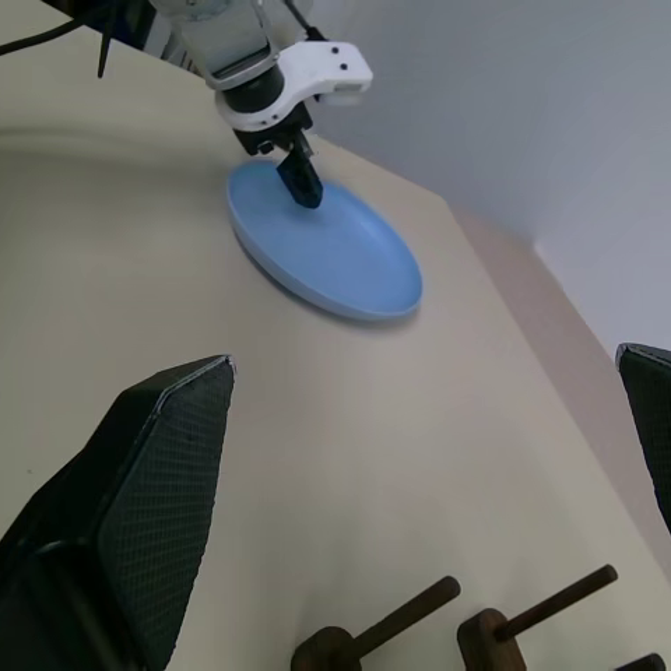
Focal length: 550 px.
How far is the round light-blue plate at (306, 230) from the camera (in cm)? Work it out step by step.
True size ≈ 18.8 cm
Endpoints: (232, 171), (408, 312)
Size in pixels = √((408 - 232)² + (312 - 171)²) = 226 px
Depth = focal length × true size / size in pixels = 550 × 18.8 / 226 = 45.8 cm
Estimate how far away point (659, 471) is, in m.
0.090
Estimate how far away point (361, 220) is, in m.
0.551
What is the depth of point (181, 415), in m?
0.076
